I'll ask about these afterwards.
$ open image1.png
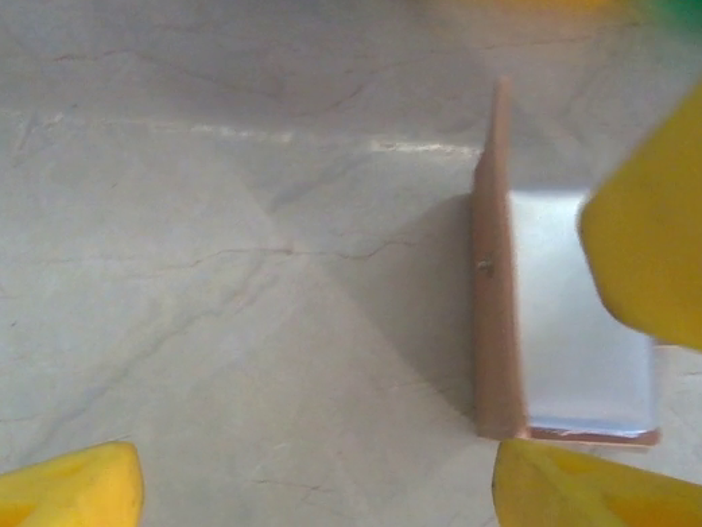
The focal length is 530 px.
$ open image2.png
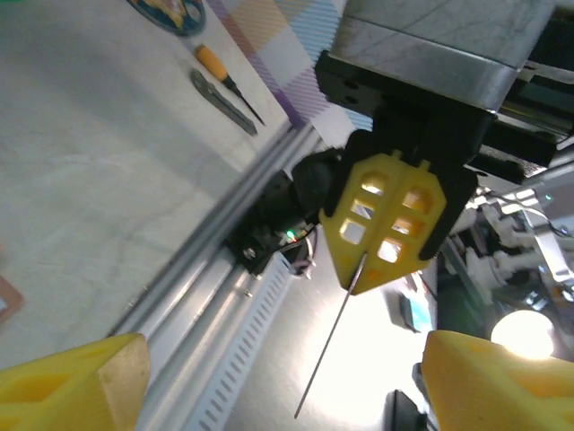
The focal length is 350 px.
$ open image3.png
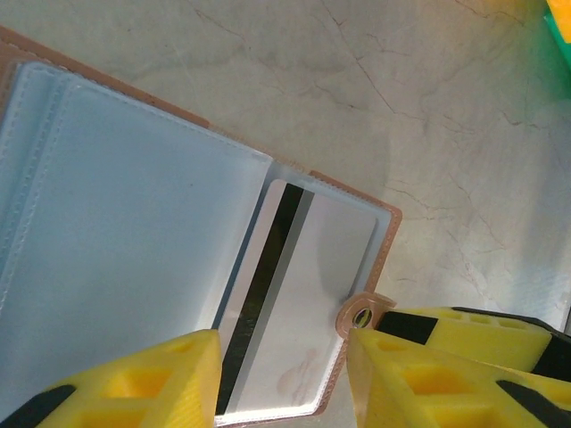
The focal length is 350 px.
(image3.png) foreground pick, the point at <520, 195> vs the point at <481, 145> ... The point at <481, 145>.
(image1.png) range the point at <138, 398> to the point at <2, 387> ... 4.2 cm.
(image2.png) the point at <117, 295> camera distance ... 32.1 cm.
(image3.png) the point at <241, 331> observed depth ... 11.9 cm.
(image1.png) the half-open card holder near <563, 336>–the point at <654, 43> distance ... 18.8 cm.
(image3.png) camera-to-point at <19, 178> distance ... 7.4 cm.
